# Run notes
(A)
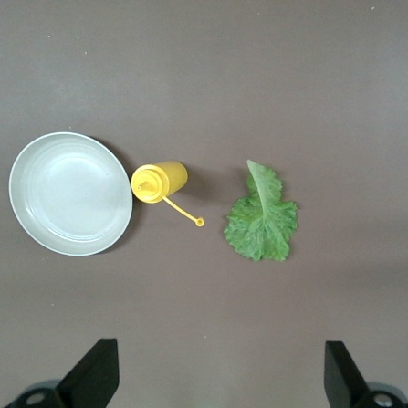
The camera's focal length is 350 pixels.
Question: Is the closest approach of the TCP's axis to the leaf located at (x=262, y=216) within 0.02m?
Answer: no

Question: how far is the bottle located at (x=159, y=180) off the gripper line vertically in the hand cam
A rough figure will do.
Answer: 0.08m up

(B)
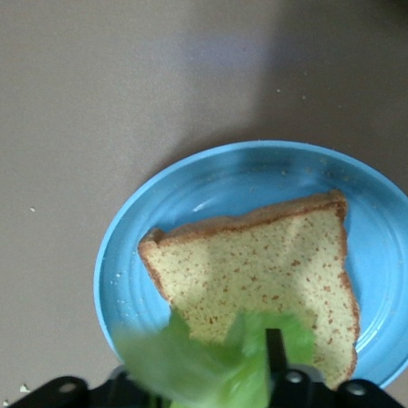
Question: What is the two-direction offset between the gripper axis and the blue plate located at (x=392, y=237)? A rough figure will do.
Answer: 0.09m to the right; 0.05m up

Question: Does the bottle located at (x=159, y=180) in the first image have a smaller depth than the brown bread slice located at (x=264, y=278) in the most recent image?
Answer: no

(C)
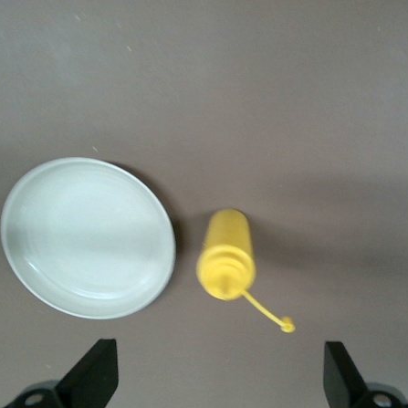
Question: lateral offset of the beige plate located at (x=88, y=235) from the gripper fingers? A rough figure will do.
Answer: 0.18m to the left

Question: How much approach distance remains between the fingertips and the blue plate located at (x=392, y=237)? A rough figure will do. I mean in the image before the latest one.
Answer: 0.04m

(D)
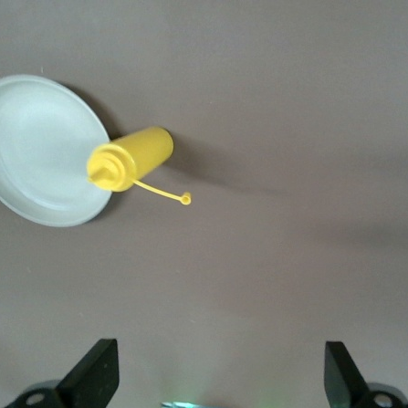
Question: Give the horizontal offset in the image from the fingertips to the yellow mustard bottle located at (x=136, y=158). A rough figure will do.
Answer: 0.09m to the left

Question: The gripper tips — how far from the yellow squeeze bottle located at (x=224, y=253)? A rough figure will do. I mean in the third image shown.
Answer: 0.14m

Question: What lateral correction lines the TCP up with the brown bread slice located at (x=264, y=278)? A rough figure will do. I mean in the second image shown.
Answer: 0.02m to the right

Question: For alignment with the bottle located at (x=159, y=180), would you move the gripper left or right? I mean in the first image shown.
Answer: left

